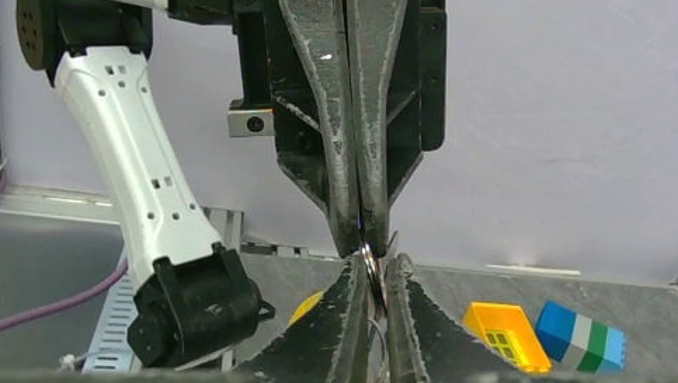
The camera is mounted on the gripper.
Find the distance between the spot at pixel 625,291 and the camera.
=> about 83.0 cm
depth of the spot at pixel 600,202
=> about 85.2 cm
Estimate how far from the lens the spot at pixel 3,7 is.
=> about 64.8 cm
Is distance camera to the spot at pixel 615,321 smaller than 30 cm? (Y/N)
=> N
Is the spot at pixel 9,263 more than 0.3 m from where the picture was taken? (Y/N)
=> Y
